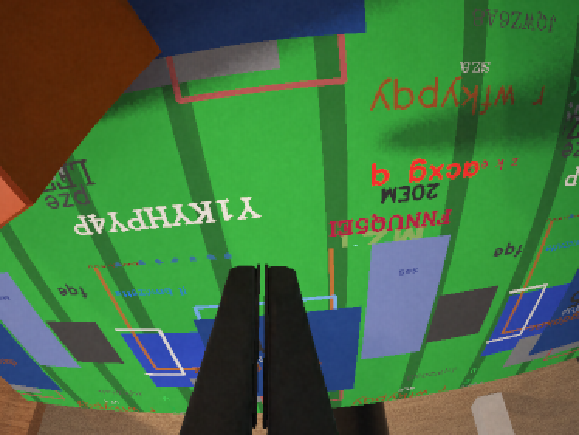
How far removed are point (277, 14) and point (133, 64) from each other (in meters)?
0.042

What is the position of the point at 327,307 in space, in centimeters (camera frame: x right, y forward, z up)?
(1.7, 17.5, -4.0)

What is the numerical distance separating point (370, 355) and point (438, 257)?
7.5 centimetres

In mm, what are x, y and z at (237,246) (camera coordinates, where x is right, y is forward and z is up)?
(-20, 150, -11)

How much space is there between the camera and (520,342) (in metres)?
0.212

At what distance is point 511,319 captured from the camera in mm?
194

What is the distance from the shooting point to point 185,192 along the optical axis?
13.3 centimetres

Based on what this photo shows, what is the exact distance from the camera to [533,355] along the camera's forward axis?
8.89 inches

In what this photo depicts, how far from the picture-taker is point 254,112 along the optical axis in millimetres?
117

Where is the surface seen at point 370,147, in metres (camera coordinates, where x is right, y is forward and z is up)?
(0.027, 0.126, 0.023)

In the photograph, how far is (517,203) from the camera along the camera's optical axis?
0.470 ft

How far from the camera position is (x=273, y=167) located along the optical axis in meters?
0.129

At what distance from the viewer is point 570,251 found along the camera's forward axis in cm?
16.4

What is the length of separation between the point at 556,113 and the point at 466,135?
39mm

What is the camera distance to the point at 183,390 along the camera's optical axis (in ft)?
0.732
